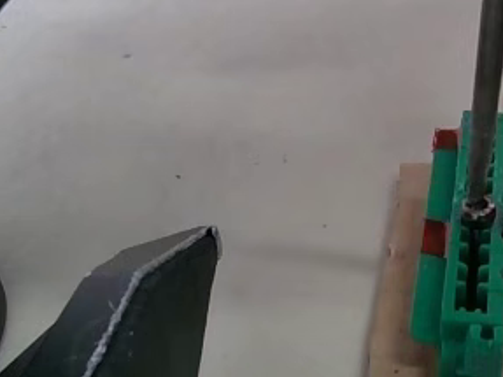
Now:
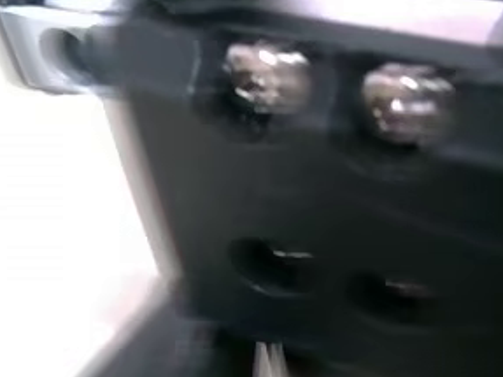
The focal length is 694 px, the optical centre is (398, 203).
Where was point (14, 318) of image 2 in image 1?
out of view
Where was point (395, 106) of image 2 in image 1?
out of view
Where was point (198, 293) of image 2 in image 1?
on the gripper
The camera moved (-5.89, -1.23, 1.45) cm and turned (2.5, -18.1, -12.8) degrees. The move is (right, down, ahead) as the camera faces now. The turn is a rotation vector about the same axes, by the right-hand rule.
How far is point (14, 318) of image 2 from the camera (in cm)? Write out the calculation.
Same point in image 1: out of view, so can't triangulate
Depth ≈ 11.3 cm
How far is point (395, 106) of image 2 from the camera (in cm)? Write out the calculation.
Same point in image 1: out of view, so can't triangulate
Depth ≈ 4.9 cm
